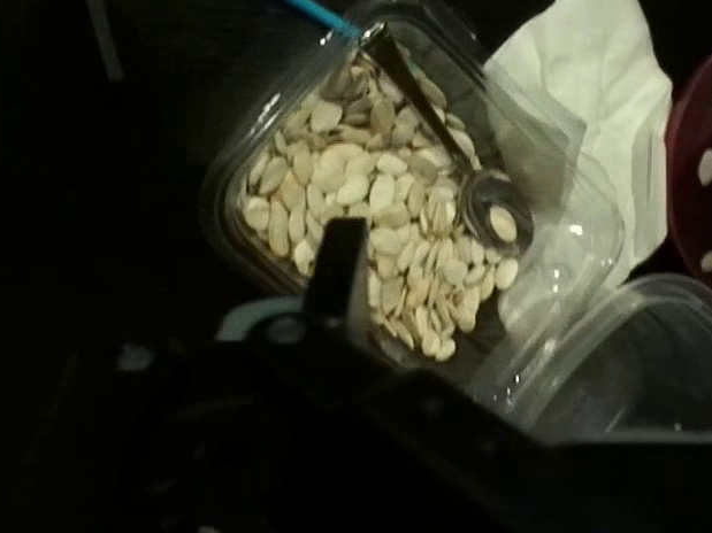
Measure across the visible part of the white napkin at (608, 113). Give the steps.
Actual span ~ 14.1 cm
Endpoints: (550, 7), (666, 217)
Span in the image = sqrt((666 - 550)**2 + (217 - 7)**2) = 240 px
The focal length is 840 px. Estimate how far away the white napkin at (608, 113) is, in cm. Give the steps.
Distance from the camera = focal length * actual span / span in the image = 840 * 14.1 / 240 = 49.4 cm
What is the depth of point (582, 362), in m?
0.43
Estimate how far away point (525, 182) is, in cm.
44.3
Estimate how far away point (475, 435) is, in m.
0.09
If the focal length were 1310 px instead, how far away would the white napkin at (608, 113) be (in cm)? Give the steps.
Distance from the camera = focal length * actual span / span in the image = 1310 * 14.1 / 240 = 77.0 cm
